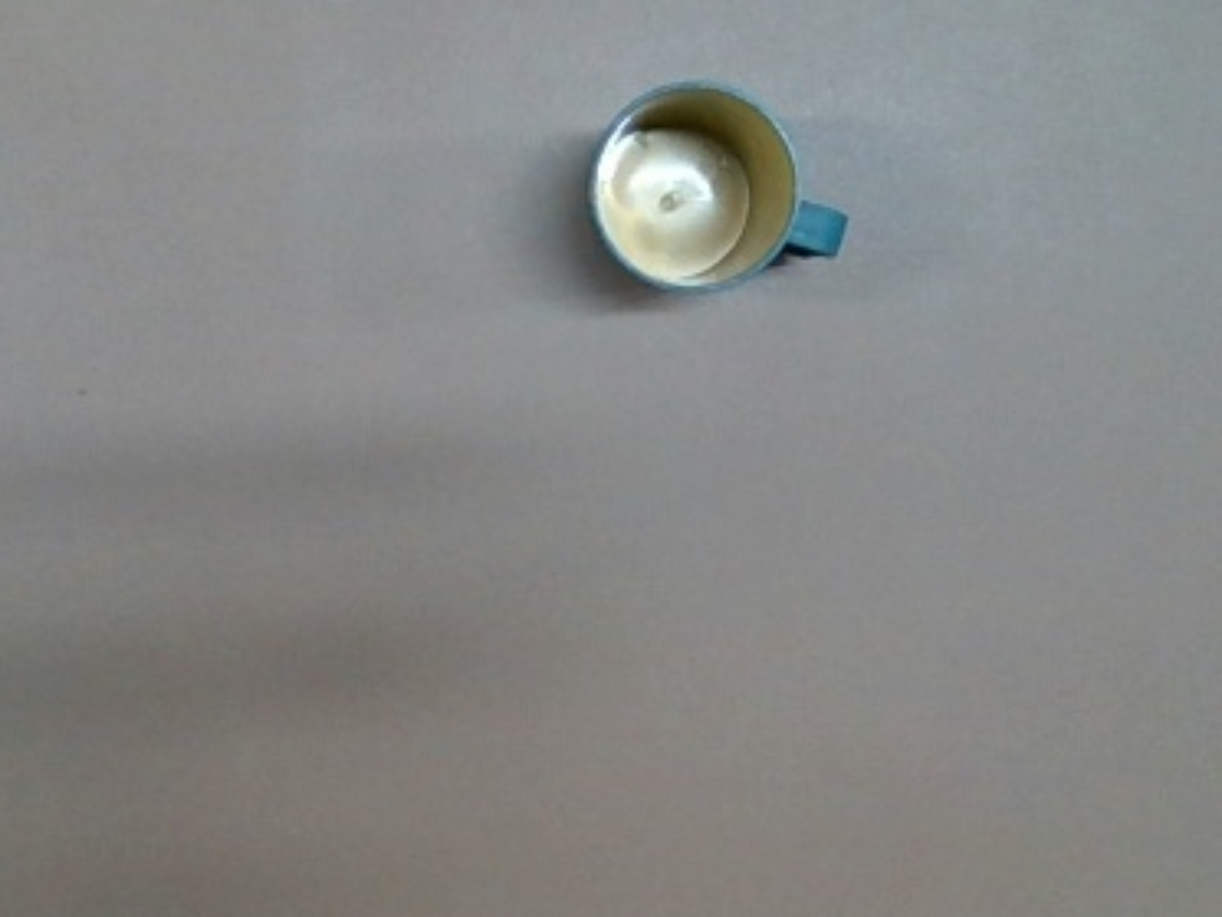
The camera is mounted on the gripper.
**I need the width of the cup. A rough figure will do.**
approx. 93 millimeters

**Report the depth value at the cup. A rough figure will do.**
approx. 592 millimeters

